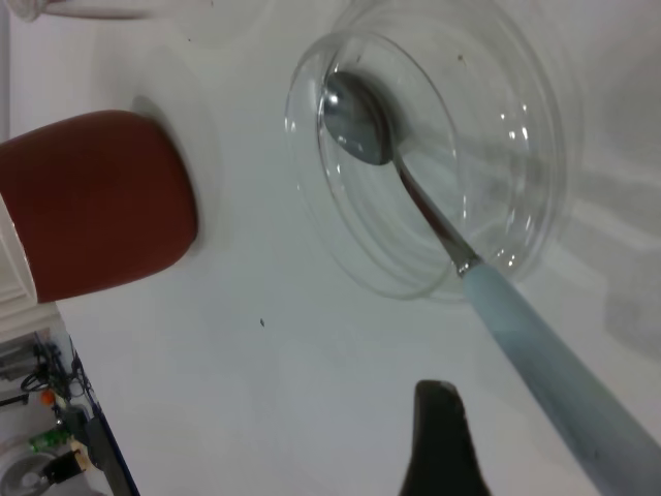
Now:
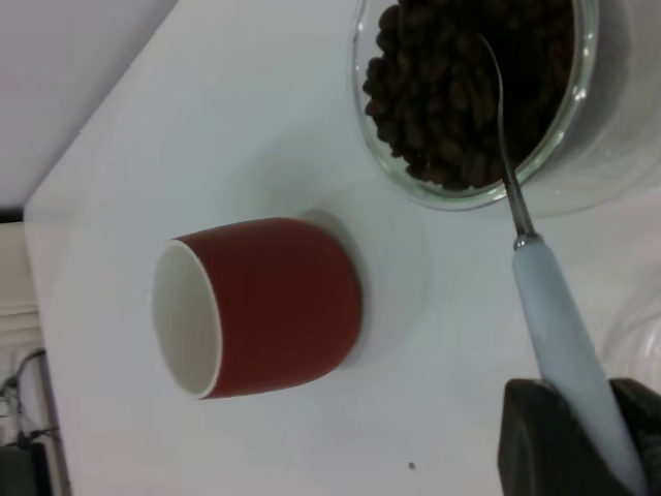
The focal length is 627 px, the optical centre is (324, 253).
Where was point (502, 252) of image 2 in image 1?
[241, 77]
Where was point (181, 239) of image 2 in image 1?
out of view
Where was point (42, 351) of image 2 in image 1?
hidden
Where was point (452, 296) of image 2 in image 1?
[231, 140]
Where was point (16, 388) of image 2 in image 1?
[81, 366]
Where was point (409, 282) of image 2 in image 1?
[205, 141]
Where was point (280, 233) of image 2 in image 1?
[80, 126]
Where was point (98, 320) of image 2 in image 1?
hidden
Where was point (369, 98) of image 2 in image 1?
out of view
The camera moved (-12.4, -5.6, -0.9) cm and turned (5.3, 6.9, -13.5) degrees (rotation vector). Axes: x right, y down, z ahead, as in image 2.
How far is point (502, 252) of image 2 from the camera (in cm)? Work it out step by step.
Same point in image 1: (241, 77)
Lens distortion: small
Without the rotation = (241, 77) rotated by (-5.3, -6.9, 13.5) degrees = (203, 112)
Parallax in x = 203 − 502 = -299 px
Pixels from centre = 203 − 324 = -121 px
Depth = (focal length × move right − pixels from centre × move ahead) ÷ parallax = (627 × (-12.4) − (-121) × (-0.9)) ÷ (-299) = (-7774.8 − 108.9) ÷ (-299) = -7883.7 ÷ (-299) = 26.4 cm
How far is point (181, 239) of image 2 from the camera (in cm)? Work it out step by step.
Same point in image 1: out of view, so can't triangulate
Depth by eye ≈ 30.5 cm
